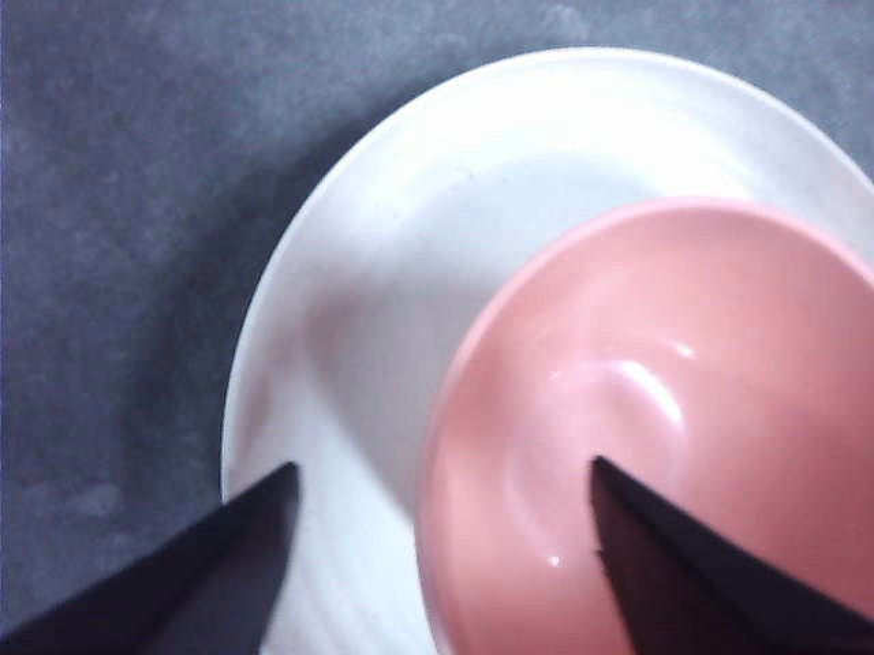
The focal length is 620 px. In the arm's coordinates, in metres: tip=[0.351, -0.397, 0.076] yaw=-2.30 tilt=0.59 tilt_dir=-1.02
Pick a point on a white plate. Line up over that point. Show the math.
White plate: pixel (538, 142)
Where the gripper would land: (448, 476)
Error right in the image ≈ 0.030 m
Error up in the image ≈ 0.090 m
Image right, in the arm's axes = (cos(yaw), sin(yaw)) = (cos(-2.30), sin(-2.30)) = (-0.666, -0.746)
Image up, in the arm's axes = (-sin(yaw), cos(yaw)) = (0.746, -0.666)
Move = error right · image right + error up · image up = 0.030 · (-0.666, -0.746) + 0.090 · (0.746, -0.666) = (0.047, -0.082) m
New position = tip + move = (0.351, -0.397) + (0.047, -0.082) = (0.398, -0.479) m
Distance to move = √(0.047² + (-0.082)²) = 0.095 m
Lined up before moving (within 0.02 m)? 0.095 ≥ 0.02, so no
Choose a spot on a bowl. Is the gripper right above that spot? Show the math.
Bowl: pixel (687, 340)
Where the gripper would land: (448, 476)
Error right in the image ≈ 0.069 m
Error up in the image ≈ 0.034 m
Image right, in the arm's axes = (cos(yaw), sin(yaw)) = (cos(-2.30), sin(-2.30)) = (-0.666, -0.746)
Image up, in the arm's axes = (-sin(yaw), cos(yaw)) = (0.746, -0.666)
Move = error right · image right + error up · image up = 0.069 · (-0.666, -0.746) + 0.034 · (0.746, -0.666) = (-0.021, -0.074) m
New position = tip + move = (0.351, -0.397) + (-0.021, -0.074) = (0.330, -0.471) m
Distance to move = √((-0.021)² + (-0.074)²) = 0.077 m
Lined up (within 0.02 m)? 0.077 ≥ 0.02, so no
